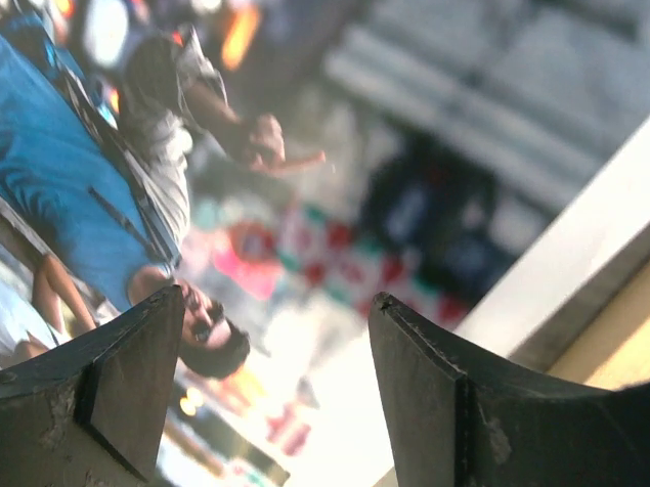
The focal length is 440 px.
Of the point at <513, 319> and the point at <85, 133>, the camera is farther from the point at <85, 133>.
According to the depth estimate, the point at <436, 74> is 12.8 centimeters from the camera.
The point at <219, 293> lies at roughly 17.8 centimeters from the camera.
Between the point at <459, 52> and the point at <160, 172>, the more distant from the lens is the point at <160, 172>.
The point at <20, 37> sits 17.0 centimeters from the camera.
